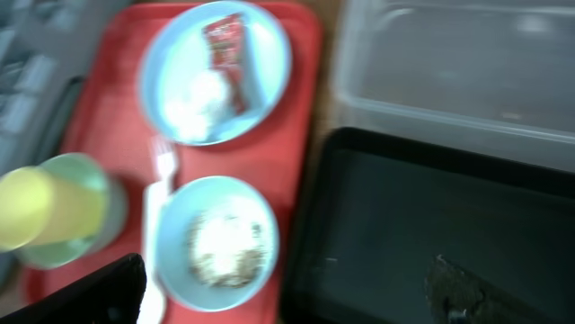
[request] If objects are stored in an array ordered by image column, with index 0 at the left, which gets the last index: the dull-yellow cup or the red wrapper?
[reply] the red wrapper
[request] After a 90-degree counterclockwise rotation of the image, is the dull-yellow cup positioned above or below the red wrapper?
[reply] below
